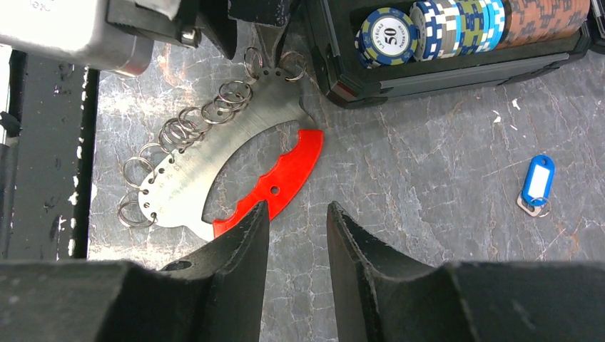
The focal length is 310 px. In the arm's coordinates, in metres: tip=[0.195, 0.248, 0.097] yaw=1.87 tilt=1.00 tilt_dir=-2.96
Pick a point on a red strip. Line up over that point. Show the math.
Red strip: at (278, 178)
Spot straight below the gripper: (278, 205)
Error right in the picture: about 0.000 m
Error up in the picture: about 0.021 m
Picture right, in the arm's axes = (cos(yaw), sin(yaw)) = (cos(1.87), sin(1.87)) = (-0.295, 0.956)
Picture up, in the arm's axes = (-sin(yaw), cos(yaw)) = (-0.956, -0.295)
Move = error right * picture right + error up * picture up = 0.000 * (-0.295, 0.956) + 0.021 * (-0.956, -0.295) = (-0.020, -0.006) m
Target = tip + move = (0.195, 0.248) + (-0.020, -0.006) = (0.175, 0.242) m
Distance to move = sqrt((-0.020)^2 + (-0.006)^2) = 0.021 m
Lined up before the move (within 0.02 m)? 0.021 >= 0.02, so no
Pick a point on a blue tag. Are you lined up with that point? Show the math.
Blue tag: at (536, 182)
Spot straight below the gripper: (278, 205)
Error right in the picture: about 0.228 m
Error up in the picture: about 0.020 m
Picture right, in the arm's axes = (cos(yaw), sin(yaw)) = (cos(1.87), sin(1.87)) = (-0.295, 0.956)
Picture up, in the arm's axes = (-sin(yaw), cos(yaw)) = (-0.956, -0.295)
Move = error right * picture right + error up * picture up = 0.228 * (-0.295, 0.956) + 0.020 * (-0.956, -0.295) = (-0.086, 0.212) m
Target = tip + move = (0.195, 0.248) + (-0.086, 0.212) = (0.109, 0.460) m
Distance to move = sqrt((-0.086)^2 + 0.212^2) = 0.229 m
Lined up (within 0.02 m)? 0.229 >= 0.02, so no
